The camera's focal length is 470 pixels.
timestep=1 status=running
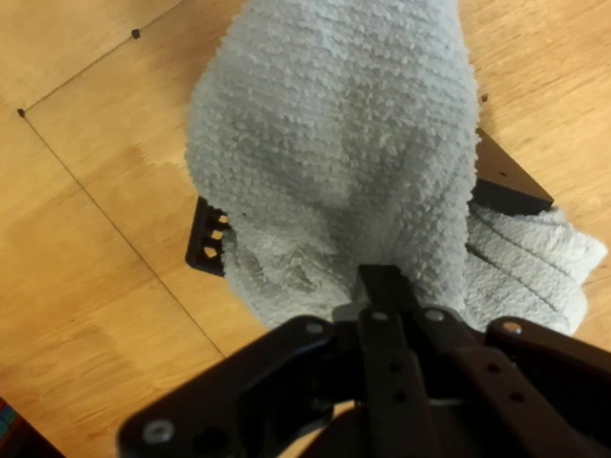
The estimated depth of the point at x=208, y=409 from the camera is 9 cm.
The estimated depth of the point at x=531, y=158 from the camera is 31 cm.
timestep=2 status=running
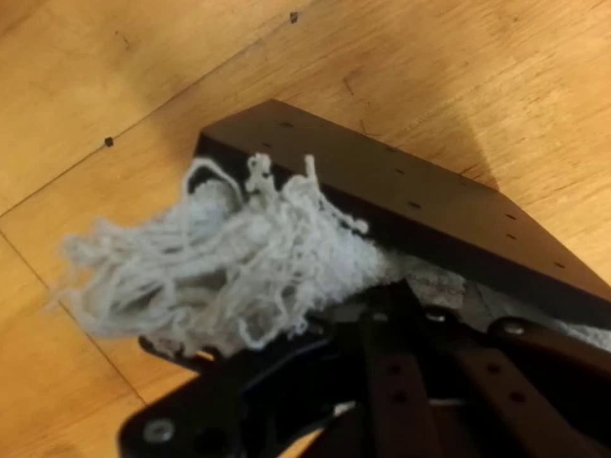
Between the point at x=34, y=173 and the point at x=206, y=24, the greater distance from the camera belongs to the point at x=34, y=173.
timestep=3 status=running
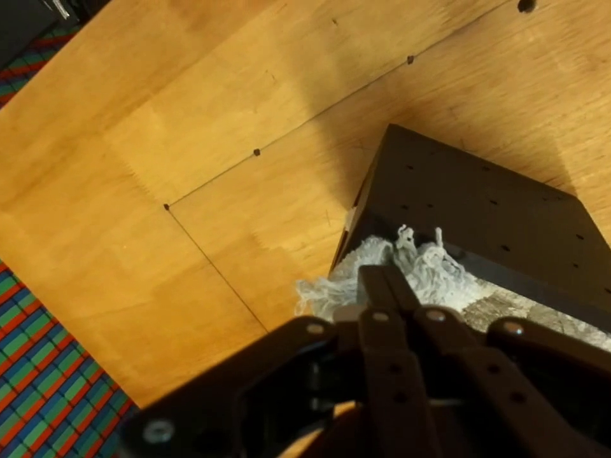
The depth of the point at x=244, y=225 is 39 cm.
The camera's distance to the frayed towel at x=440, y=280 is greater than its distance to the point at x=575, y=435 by 12 cm.
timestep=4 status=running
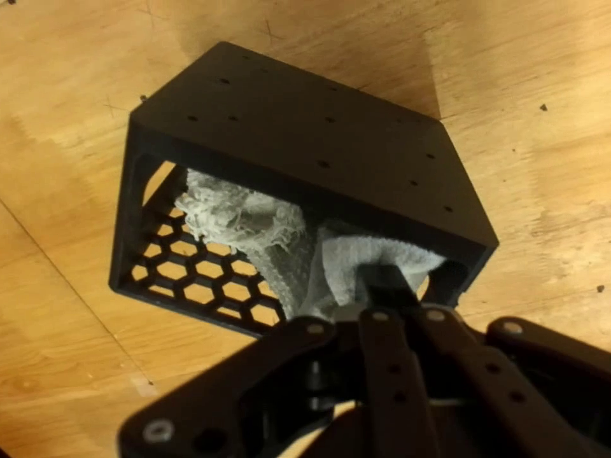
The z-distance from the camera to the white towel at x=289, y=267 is 21 cm.
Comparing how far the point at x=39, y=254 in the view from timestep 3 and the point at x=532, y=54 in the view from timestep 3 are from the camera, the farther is the point at x=39, y=254 in the view from timestep 3.
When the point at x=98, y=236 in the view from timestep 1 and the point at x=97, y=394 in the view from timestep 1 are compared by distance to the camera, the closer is the point at x=98, y=236 in the view from timestep 1.
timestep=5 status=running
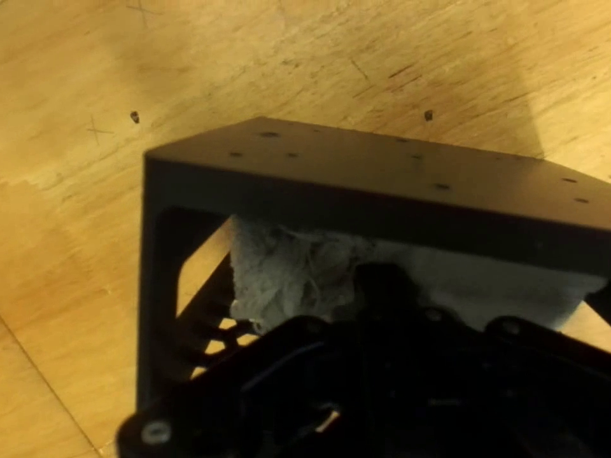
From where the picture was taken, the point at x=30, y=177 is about 25 cm away.
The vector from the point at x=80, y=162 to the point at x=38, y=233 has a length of 5 cm.
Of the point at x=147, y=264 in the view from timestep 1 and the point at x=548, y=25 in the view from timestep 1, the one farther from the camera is the point at x=147, y=264 in the view from timestep 1.
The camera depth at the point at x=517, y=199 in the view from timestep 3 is 28 cm.
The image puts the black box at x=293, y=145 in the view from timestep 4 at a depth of 18 cm.
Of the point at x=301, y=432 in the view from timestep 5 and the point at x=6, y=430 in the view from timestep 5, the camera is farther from the point at x=6, y=430 in the view from timestep 5.
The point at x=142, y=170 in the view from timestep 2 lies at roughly 28 cm from the camera.
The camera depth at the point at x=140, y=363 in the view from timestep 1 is 42 cm.
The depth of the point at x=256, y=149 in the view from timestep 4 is 17 cm.
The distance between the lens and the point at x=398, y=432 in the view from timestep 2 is 8 cm.
